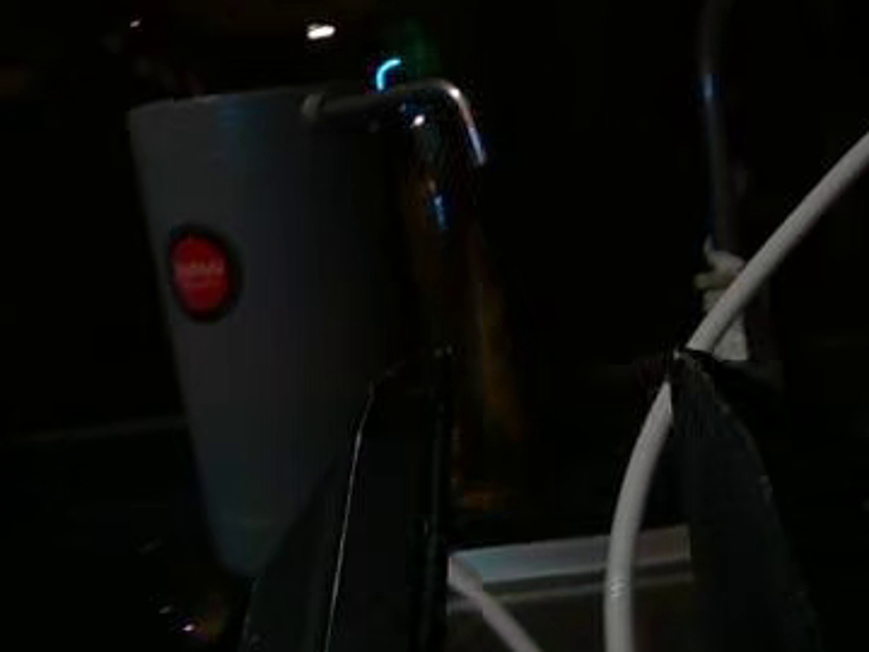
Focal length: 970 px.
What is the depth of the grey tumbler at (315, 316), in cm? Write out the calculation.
Real size ≈ 11.7 cm
Edge pixels: (175, 344), (398, 301)
Size in pixels = √((398 - 175)² + (344 - 301)²) = 227 px
Distance from the camera = focal length × real size / size in pixels = 970 × 11.7 / 227 = 50.0 cm
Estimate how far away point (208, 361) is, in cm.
49.1
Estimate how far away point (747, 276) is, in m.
0.447
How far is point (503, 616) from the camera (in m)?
0.505
